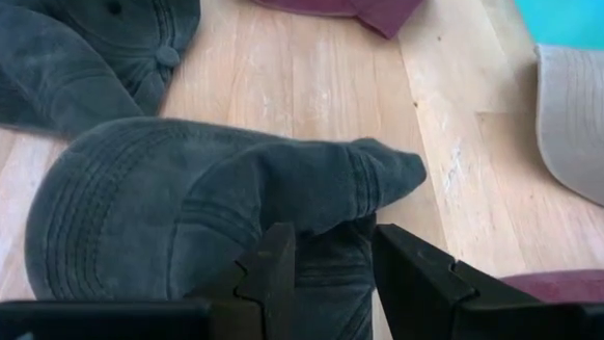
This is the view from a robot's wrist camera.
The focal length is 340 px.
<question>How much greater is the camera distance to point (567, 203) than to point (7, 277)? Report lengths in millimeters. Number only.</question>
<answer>43</answer>
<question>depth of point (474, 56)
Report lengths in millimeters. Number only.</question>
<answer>288</answer>
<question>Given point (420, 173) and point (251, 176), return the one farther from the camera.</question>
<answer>point (420, 173)</answer>
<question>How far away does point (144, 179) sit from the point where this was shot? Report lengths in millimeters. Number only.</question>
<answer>166</answer>
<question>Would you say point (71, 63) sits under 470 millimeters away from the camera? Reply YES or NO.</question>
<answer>YES</answer>
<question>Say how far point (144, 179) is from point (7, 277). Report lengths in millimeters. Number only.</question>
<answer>99</answer>
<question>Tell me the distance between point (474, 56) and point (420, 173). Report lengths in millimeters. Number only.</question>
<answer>164</answer>
